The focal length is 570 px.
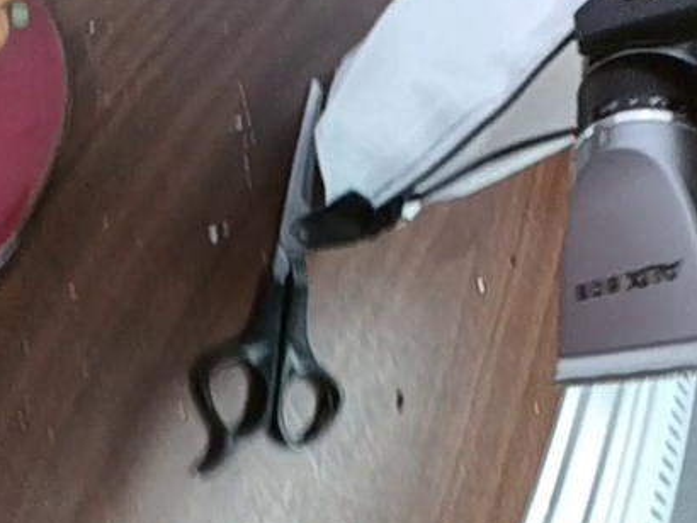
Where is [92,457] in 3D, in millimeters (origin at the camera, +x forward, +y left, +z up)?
(161, 81, -60)

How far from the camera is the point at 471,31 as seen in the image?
0.154 meters

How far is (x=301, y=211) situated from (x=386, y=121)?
2.58 inches

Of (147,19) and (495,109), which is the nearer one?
(495,109)

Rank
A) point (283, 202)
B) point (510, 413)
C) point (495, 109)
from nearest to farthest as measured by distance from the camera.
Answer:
point (495, 109) < point (283, 202) < point (510, 413)

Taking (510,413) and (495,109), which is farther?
(510,413)

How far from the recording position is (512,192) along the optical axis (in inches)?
11.58

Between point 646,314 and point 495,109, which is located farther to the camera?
point 495,109

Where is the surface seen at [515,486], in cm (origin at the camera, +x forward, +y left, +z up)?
(24.1, -7.7, -10.3)

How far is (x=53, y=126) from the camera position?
0.164 metres

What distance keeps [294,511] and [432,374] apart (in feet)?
0.271

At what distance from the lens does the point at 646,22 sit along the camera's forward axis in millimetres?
111

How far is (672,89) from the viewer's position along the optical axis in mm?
110

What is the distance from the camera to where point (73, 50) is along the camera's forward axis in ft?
0.638

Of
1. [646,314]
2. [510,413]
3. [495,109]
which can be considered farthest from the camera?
[510,413]

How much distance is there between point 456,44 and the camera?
0.156 m

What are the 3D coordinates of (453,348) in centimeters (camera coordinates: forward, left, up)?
(24.4, -4.6, -3.8)

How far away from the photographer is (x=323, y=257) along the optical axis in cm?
22.4

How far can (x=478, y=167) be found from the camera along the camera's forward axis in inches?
6.37

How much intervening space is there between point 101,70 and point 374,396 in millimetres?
166

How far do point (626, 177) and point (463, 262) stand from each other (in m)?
0.158

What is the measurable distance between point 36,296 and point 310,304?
0.326ft

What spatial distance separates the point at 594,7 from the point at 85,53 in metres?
0.177
